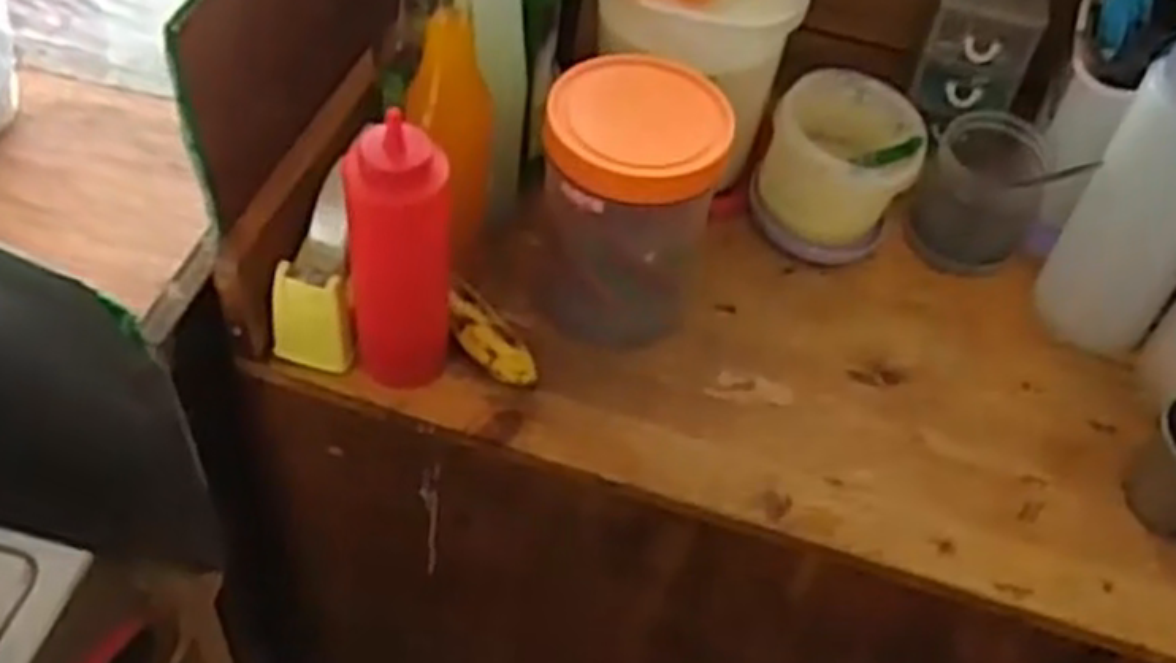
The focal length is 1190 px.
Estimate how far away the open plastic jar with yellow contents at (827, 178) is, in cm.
97.0
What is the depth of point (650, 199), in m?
0.799
